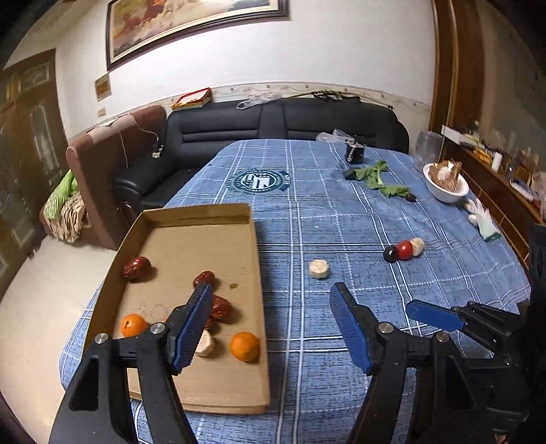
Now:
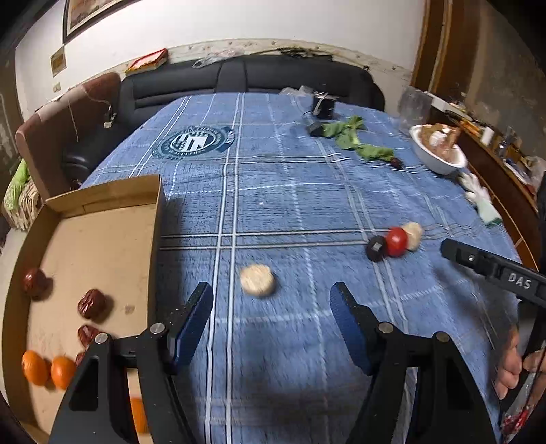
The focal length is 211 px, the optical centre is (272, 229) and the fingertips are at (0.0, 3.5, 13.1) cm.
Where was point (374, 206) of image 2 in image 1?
[391, 228]
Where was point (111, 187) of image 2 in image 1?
[209, 208]
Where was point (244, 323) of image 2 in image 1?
[311, 293]
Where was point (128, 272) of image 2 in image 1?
[230, 264]
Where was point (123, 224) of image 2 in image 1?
[219, 235]
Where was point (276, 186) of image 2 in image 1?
[325, 216]
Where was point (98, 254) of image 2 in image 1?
[201, 253]
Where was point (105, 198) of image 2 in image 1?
[202, 216]
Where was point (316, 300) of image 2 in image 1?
[353, 282]
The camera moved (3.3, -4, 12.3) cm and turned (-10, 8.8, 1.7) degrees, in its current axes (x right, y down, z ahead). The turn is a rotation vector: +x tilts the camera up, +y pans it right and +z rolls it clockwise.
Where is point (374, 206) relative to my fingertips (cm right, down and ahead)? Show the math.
Same point in image 1: (391, 228)
Lens distortion: too large to triangulate
Estimated depth: about 25.1 cm
Right of the camera: about 13.4 cm
Down from the camera: about -3.1 cm
From the fingertips = (right, down, depth) - fingertips = (13.4, -3.1, 25.1) - (0.0, 3.5, 13.1) = (13.4, -6.6, 12.0) cm
If I closed now, would that point be between the fingertips? no
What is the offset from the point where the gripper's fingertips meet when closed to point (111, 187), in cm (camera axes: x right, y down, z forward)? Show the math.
Same point in image 1: (209, 208)
Lens distortion: too large to triangulate
Estimated depth: about 19.8 cm
Right of the camera: about -19.8 cm
Down from the camera: about -5.2 cm
From the fingertips = (right, down, depth) - fingertips = (-19.8, -5.2, 19.8) - (0.0, 3.5, 13.1) = (-19.8, -8.7, 6.7) cm
If I closed now, would that point be between the fingertips? no
